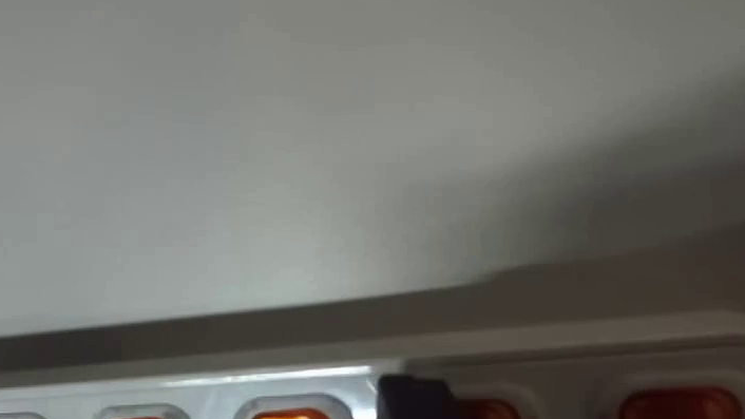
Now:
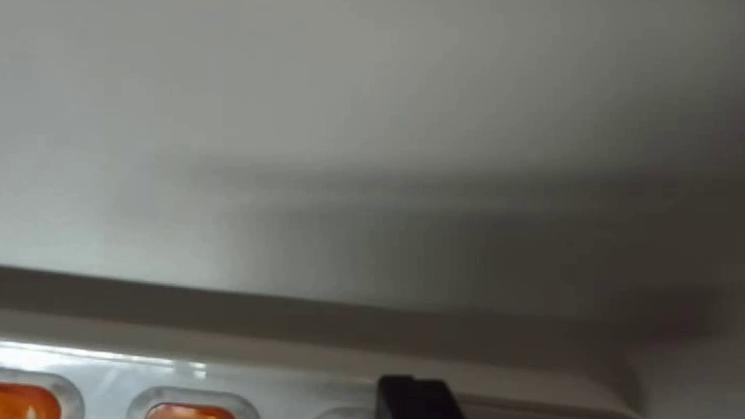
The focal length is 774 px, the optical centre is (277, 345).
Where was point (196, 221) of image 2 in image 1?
[396, 212]
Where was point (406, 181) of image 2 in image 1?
[612, 109]
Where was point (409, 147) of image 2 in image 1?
[607, 72]
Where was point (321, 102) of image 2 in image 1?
[497, 57]
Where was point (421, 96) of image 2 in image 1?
[607, 15]
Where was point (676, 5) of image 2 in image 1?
out of view
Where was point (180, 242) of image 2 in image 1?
[385, 237]
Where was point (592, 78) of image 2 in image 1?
out of view
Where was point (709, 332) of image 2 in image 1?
out of view
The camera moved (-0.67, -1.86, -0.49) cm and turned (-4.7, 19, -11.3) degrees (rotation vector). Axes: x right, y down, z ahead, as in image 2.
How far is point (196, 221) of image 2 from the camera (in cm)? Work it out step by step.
Same point in image 1: (396, 212)
Lens distortion: small
With the camera's turn undone = (396, 212) rotated by (4.7, -19, 11.3) degrees = (169, 146)
Disparity in y = 146 - 221 = -75 px
Pixels from centre = 146 - 345 = -199 px
Depth = (focal length * move down - pixels from centre * move ahead) / disparity = (774 * (-1.86) - (-199) * (-0.49)) / (-75) = (-1439.64 - 97.51) / (-75) = -1537.15 / (-75) = 20.5 cm
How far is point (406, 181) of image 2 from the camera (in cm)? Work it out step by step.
Same point in image 1: (612, 109)
Lens distortion: small
With the camera's turn undone = (612, 109) rotated by (4.7, -19, 11.3) degrees = (384, 104)
Disparity in y = 104 - 181 = -77 px
Pixels from centre = 104 - 345 = -241 px
Depth = (focal length * move down - pixels from centre * move ahead) / disparity = (774 * (-1.86) - (-241) * (-0.49)) / (-77) = (-1439.64 - 118.09) / (-77) = -1557.73 / (-77) = 20.2 cm
